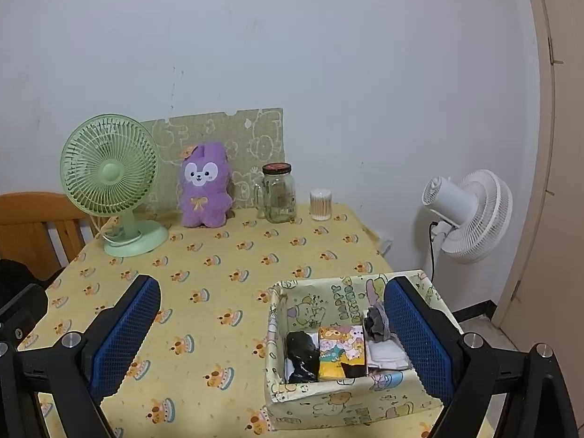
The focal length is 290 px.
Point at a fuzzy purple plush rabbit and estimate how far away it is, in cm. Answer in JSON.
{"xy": [205, 185], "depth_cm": 71.9}
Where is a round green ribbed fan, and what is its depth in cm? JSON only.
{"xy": [109, 167], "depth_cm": 50.2}
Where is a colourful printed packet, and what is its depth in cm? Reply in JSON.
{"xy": [341, 350], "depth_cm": 26.6}
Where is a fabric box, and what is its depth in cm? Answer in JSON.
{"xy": [320, 397], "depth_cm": 20.0}
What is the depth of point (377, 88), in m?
0.753
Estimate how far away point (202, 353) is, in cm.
35.2
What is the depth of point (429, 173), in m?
0.849
